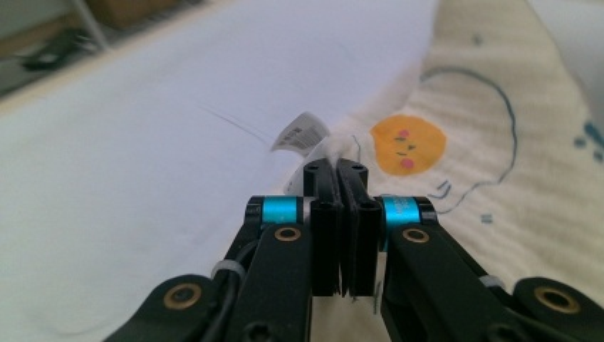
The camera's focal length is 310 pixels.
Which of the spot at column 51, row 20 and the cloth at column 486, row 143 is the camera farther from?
spot at column 51, row 20
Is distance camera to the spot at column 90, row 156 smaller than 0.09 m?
no
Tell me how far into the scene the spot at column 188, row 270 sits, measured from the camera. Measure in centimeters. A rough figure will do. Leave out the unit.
15
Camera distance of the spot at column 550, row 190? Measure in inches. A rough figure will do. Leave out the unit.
6
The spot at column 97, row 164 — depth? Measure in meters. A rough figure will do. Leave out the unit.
0.21
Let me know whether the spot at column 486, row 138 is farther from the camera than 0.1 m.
yes
